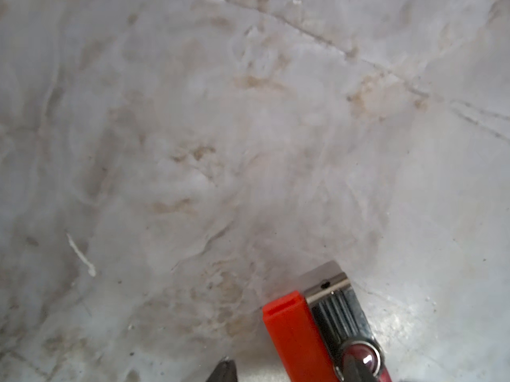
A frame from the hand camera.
Q: What's the depth to the usb flash drive seen at column 297, row 354 in centimetres?
A: Roughly 9.7 cm.
Q: How far above or below the gripper's pointing line is the usb flash drive seen at column 297, row 354 in the wrist camera image in centimetres?
A: 0.4 cm up.
